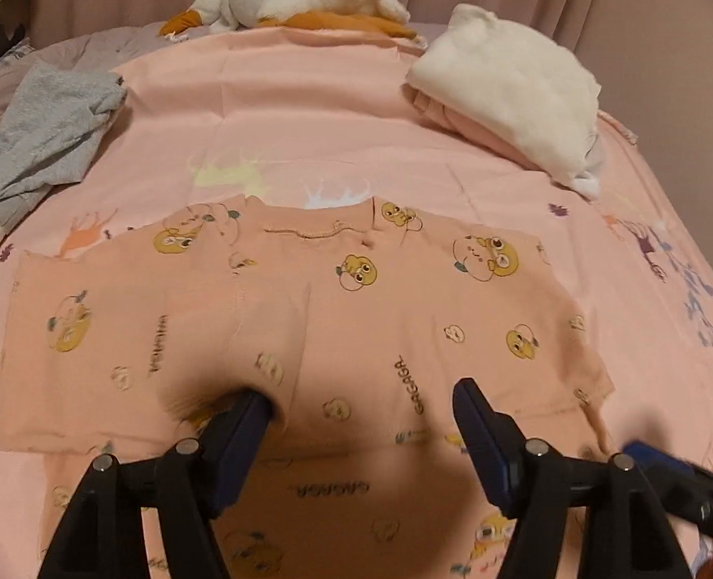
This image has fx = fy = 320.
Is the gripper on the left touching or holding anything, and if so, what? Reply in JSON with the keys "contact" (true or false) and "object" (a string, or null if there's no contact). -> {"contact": true, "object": "peach-coloured garment with cartoon ducks"}
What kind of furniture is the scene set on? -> A bed
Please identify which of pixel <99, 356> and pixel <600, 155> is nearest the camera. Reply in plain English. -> That would be pixel <99, 356>.
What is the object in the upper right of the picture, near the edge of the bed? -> A white, plush-looking cushion
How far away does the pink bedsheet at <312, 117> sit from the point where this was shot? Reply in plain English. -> Approximately 34.8cm.
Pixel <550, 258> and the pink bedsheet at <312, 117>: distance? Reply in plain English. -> My estimate is 30.9cm.
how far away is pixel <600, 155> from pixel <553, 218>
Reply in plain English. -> About 17.2cm apart.
